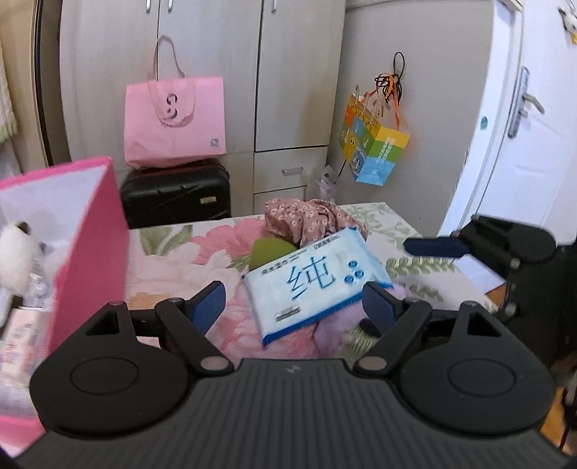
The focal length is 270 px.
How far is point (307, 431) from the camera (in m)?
0.039
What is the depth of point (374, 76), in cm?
79.3
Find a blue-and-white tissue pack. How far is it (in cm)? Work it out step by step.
Location: (313, 282)
Endpoints: (253, 310), (372, 255)
Size in pixels = √((372 - 253)² + (310 - 255)²) = 131 px
True size ≈ 11.7 cm
Distance = focal length × true size / size in pixels = 270 × 11.7 / 131 = 24.1 cm
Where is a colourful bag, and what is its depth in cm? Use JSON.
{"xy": [371, 147], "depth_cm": 70.3}
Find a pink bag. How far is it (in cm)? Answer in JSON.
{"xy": [173, 119], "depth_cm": 68.5}
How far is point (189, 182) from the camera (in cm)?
72.2
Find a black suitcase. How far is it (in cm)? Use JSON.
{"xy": [195, 191], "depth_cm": 72.7}
